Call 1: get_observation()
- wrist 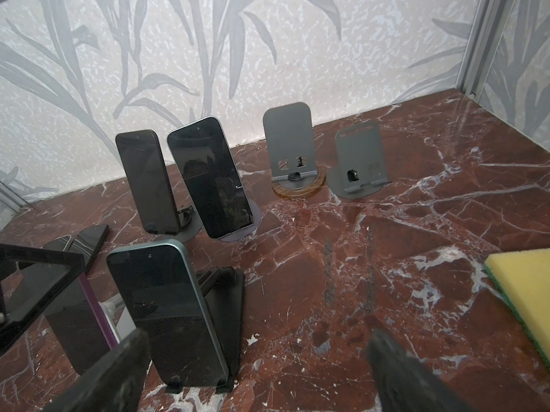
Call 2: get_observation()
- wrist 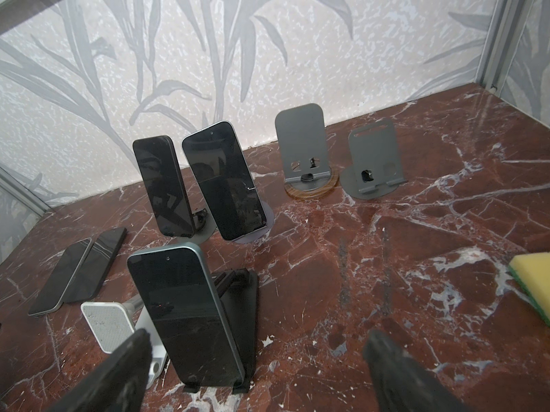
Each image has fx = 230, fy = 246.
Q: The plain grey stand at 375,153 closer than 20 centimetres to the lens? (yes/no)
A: No
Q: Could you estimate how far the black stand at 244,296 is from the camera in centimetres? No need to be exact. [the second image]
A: Around 29 centimetres
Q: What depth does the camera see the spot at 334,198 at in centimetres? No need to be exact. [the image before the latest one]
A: Around 37 centimetres
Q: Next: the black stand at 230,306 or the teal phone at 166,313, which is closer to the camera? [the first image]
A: The teal phone
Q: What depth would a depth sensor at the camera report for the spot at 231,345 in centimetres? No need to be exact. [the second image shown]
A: Around 20 centimetres
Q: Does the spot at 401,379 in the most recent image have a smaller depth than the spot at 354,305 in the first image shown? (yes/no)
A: Yes
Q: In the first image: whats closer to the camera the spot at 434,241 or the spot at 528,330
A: The spot at 528,330
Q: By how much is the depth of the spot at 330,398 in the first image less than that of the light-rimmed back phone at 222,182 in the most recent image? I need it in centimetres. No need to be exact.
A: 10 centimetres
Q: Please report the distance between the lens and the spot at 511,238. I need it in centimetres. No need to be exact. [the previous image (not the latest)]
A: Around 28 centimetres
